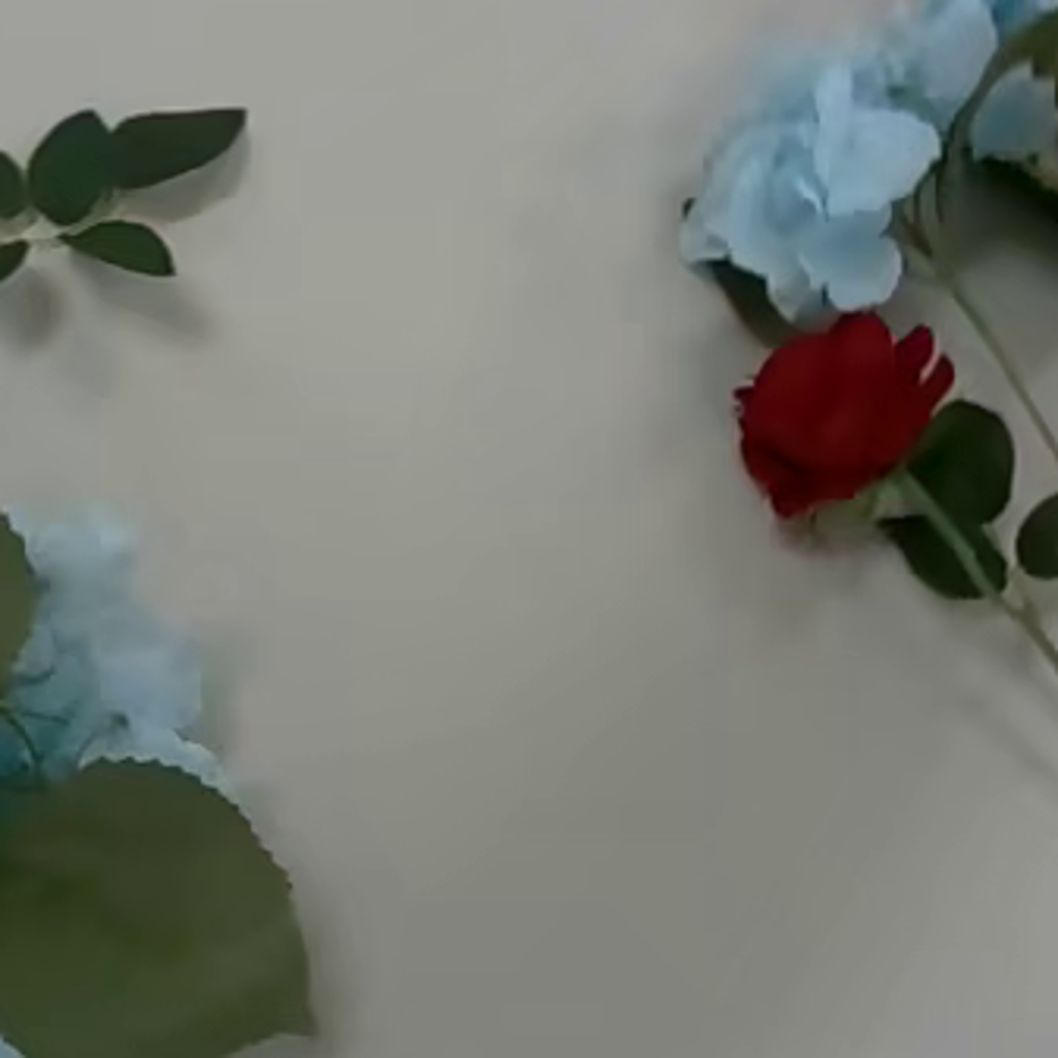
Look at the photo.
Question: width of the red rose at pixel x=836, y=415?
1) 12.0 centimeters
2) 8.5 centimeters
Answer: 2

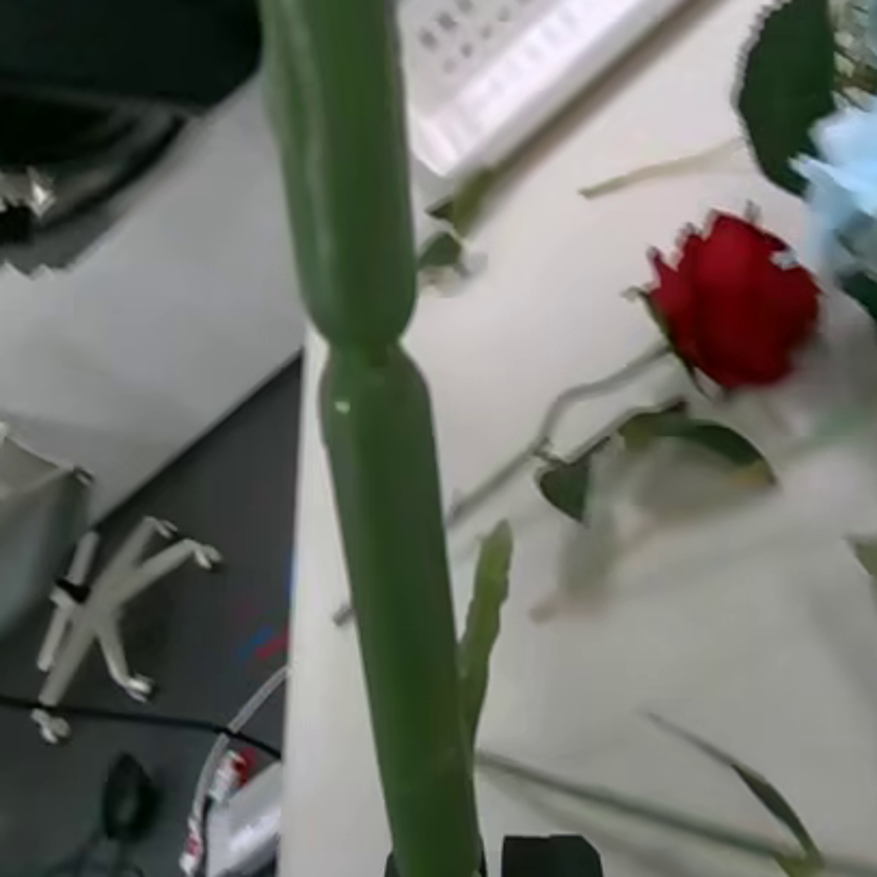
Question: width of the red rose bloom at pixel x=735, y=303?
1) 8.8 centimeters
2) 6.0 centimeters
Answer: 2

